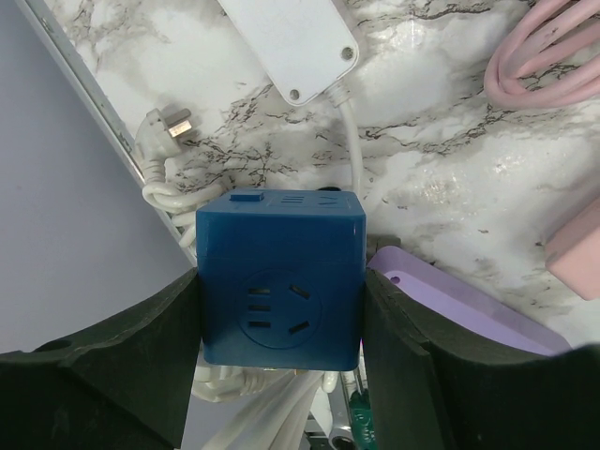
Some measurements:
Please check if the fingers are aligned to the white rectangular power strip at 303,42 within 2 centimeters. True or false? false
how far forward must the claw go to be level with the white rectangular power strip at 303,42 4.6 inches
